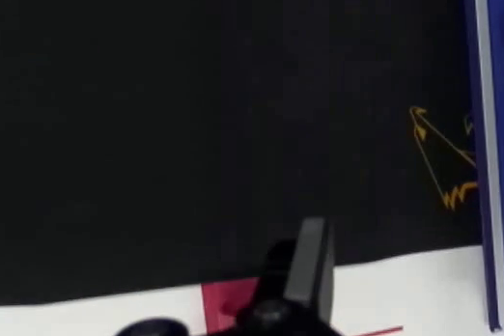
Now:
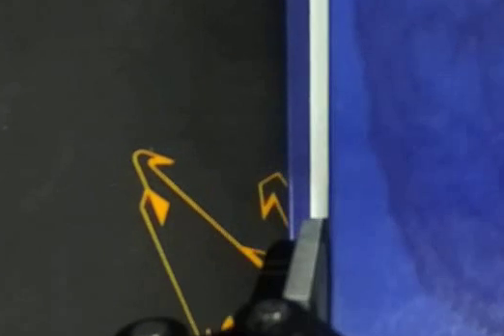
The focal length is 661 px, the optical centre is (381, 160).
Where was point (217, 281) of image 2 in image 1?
[449, 168]
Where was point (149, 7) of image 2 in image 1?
[406, 37]
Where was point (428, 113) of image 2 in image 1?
out of view
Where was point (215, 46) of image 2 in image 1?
[434, 51]
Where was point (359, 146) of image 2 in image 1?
out of view
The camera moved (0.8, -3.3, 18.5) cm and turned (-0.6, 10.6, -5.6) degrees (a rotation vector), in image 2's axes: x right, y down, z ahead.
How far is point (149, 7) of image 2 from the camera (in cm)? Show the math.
In image 1: (406, 37)
Lens distortion: small
Corrected for the turn = (406, 37) rotated by (0.6, -10.6, 5.6) degrees = (296, 26)
Disparity in x = 296 - 149 = 147 px
Pixels from centre = 296 - 381 = -85 px
Depth = (focal length * move right - pixels from centre * move ahead) / disparity = (661 * 0.8 - (-85) * 18.5) / 147 = (528.8 - (-1572.5)) / 147 = 2101.3 / 147 = 14.3 cm
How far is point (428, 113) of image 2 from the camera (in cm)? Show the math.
In image 1: out of view, so can't triangulate
Estimated depth ≈ 13.6 cm
